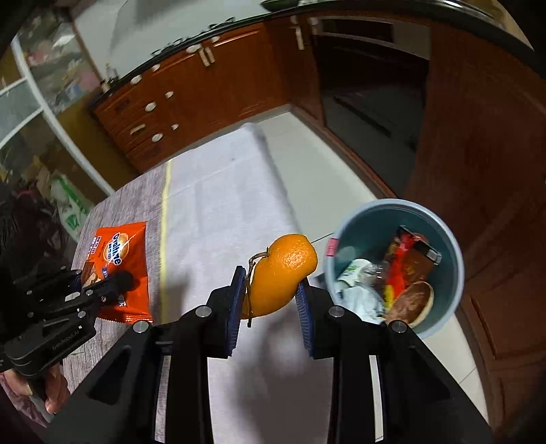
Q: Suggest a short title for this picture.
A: Clearing kitchen scraps with grippers
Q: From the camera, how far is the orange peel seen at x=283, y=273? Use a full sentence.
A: The photo places the orange peel seen at x=283, y=273 at a depth of 10 centimeters.
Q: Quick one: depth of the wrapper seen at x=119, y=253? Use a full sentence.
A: The wrapper seen at x=119, y=253 is at a depth of 15 centimeters.
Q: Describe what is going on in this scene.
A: A black two-fingered gripper holds a piece of orange peel in a kitchen with dark reddish-brown wooden cabinets. Below it are a table with a pale covering and a round bin containing some trash. Another black gripper on the left is by a shiny orange-red packet.
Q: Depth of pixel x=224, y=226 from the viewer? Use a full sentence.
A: The depth of pixel x=224, y=226 is 30 centimeters.
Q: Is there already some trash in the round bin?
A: Yes, there is.
